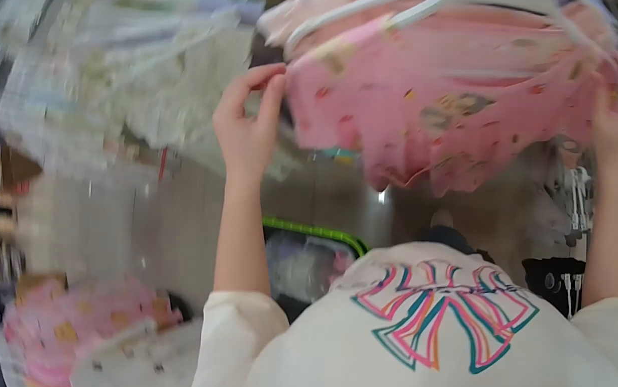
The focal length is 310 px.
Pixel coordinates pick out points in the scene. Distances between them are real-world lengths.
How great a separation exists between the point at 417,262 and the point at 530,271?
30.51 inches

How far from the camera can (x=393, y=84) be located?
1.050 ft

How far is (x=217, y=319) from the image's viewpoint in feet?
1.03

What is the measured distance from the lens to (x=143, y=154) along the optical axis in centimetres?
88.6

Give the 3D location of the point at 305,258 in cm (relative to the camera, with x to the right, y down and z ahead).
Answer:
(-1.6, 24.6, 115.4)

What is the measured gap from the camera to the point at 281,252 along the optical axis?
4.102 ft

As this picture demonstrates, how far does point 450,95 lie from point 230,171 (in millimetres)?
263

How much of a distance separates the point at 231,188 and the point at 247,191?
18 millimetres

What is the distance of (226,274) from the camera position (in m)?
0.34

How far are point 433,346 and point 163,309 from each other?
1010mm

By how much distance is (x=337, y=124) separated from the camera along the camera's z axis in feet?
1.45

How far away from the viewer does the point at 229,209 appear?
1.075ft

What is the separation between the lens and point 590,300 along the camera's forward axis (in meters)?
0.26

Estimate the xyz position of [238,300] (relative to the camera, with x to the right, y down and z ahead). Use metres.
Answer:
(-0.080, 0.114, 0.318)

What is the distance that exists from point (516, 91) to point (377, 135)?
22.1cm

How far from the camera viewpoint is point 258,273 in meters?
0.35

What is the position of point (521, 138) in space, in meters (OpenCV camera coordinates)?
(0.318, -0.093, 0.385)
